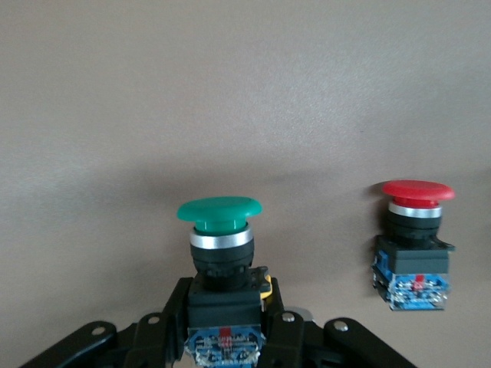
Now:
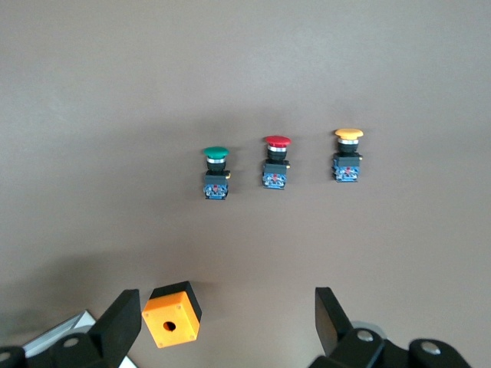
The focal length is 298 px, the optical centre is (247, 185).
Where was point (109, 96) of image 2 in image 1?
[8, 127]
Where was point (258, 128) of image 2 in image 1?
[356, 167]
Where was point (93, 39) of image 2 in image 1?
out of view
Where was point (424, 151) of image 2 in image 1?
out of view
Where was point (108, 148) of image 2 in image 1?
[13, 243]
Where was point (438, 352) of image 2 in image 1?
on the gripper
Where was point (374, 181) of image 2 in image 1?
out of view
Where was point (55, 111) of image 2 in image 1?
out of view
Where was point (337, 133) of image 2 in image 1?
out of view
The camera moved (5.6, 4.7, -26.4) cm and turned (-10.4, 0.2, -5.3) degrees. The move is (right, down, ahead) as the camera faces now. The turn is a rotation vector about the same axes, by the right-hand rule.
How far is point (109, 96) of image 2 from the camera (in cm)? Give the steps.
Same point in image 1: (8, 127)
Lens distortion: small
With the camera's turn undone = (8, 127) rotated by (10.4, -0.2, 5.3) degrees = (1, 44)
Parallax in x = 1 − 109 = -108 px
Pixels from centre = 1 − 247 = -246 px
Depth = (focal length × move right − pixels from centre × move ahead) / parallax = (298 × 5.6 − (-246) × (-26.4)) / (-108) = (1668.8 − 6494.4) / (-108) = -4825.6 / (-108) = 44.7 cm
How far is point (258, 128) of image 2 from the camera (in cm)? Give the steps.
Same point in image 1: (356, 167)
Lens distortion: small
With the camera's turn undone = (356, 167) rotated by (10.4, -0.2, 5.3) degrees = (361, 122)
Parallax in x = 361 − 258 = 103 px
Pixels from centre = 361 − 247 = 114 px
Depth = (focal length × move right − pixels from centre × move ahead) / parallax = (298 × 5.6 − 114 × (-26.4)) / 103 = (1668.8 − (-3009.6)) / 103 = 4678.4 / 103 = 45.4 cm
